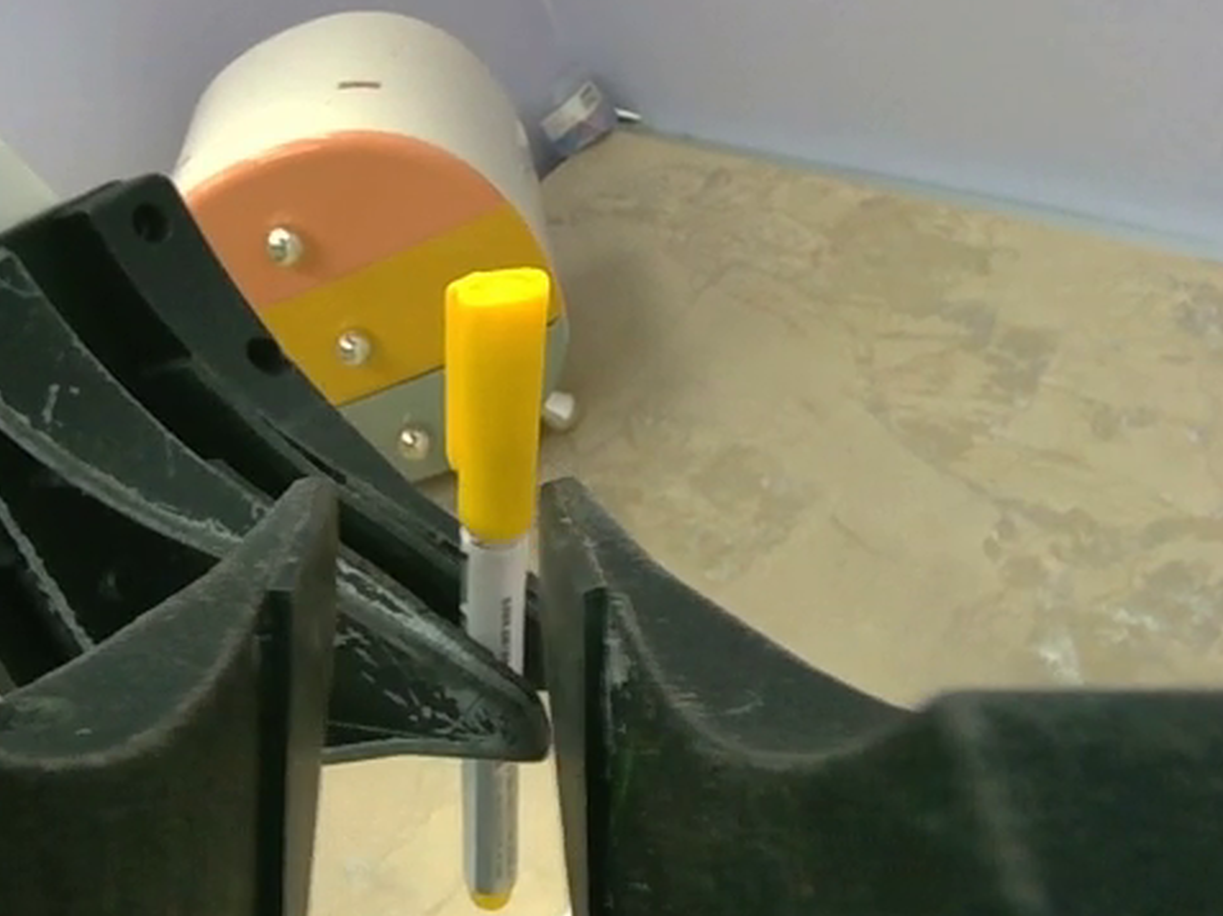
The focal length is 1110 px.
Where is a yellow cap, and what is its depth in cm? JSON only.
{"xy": [498, 298], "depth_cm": 14.0}
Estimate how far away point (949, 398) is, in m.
0.58
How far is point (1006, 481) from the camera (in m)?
0.54
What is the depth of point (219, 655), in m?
0.10
